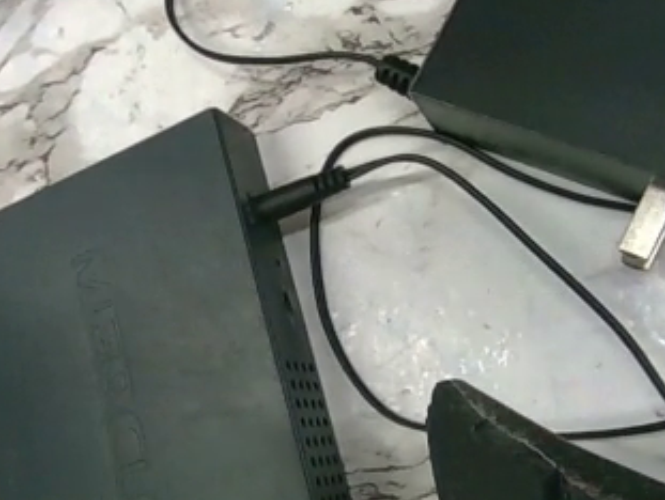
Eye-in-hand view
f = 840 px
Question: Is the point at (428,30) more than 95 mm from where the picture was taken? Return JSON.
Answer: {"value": true}

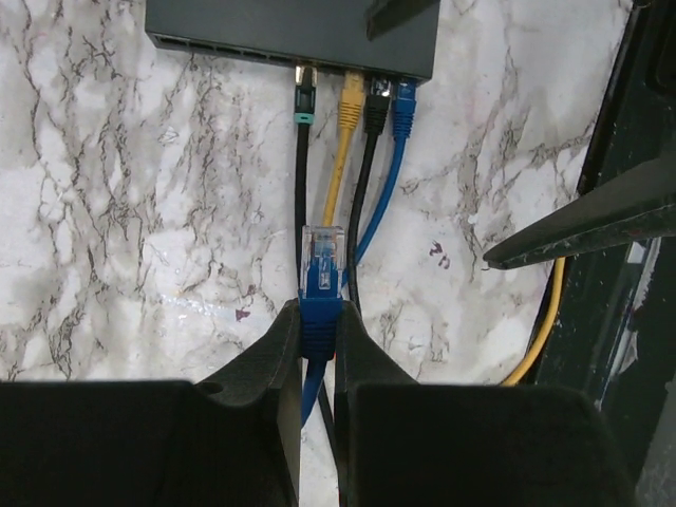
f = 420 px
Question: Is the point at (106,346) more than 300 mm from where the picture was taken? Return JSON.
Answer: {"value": false}

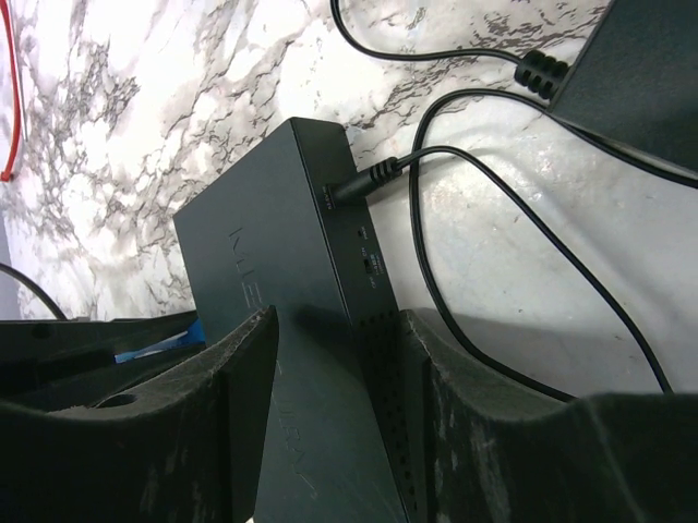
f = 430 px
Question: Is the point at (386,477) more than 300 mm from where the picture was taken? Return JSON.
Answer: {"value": false}

